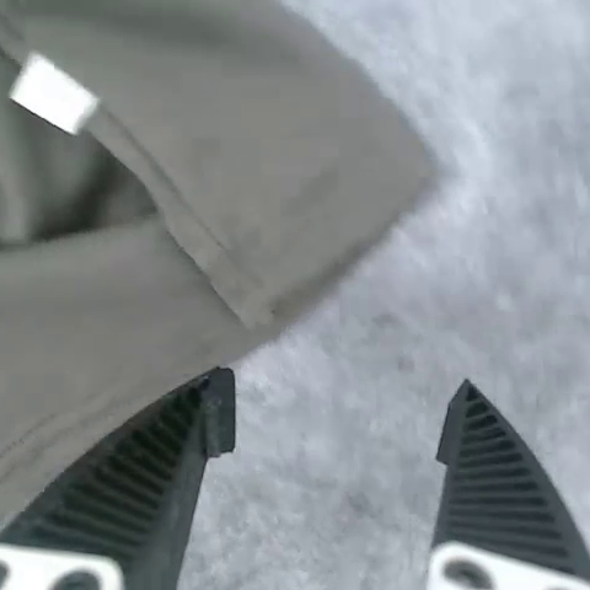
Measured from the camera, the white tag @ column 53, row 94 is 0.143 meters away.
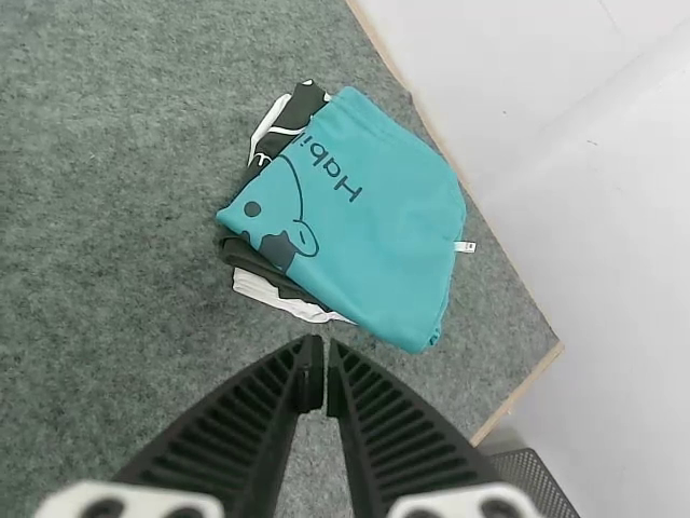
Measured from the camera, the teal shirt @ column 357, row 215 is 0.317 meters away.
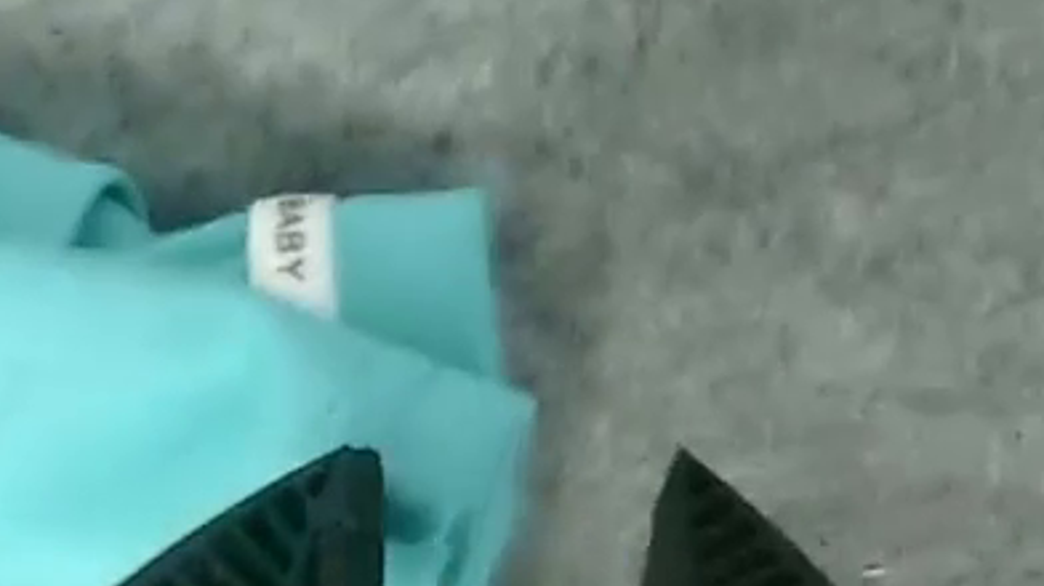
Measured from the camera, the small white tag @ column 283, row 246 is 0.142 meters away.
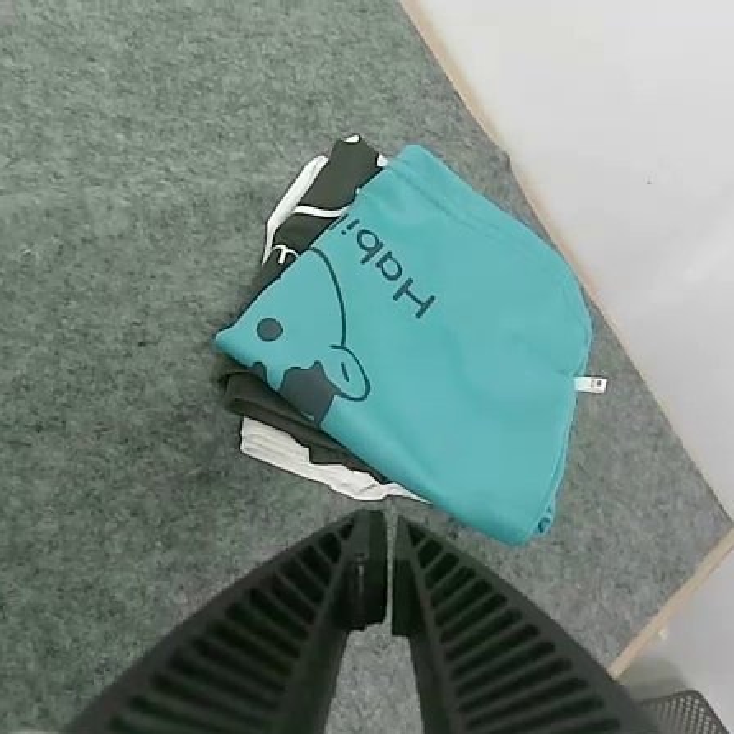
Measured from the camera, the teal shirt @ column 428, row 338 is 0.322 meters away.
